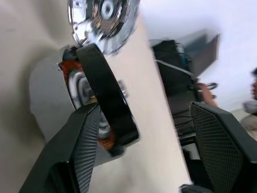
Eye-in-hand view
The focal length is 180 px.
point column 230, row 137 depth (from camera) - 6.5 centimeters
point column 122, row 109 z-depth - 9.9 centimeters
point column 230, row 137–point column 236, row 136 distance - 0.2 centimeters
point column 233, row 128/point column 86, row 105 farther from lens - point column 86, row 105
distance from point column 122, row 109 to point column 86, row 105 - 2.0 centimeters
point column 233, row 137 range from camera - 6.4 centimeters
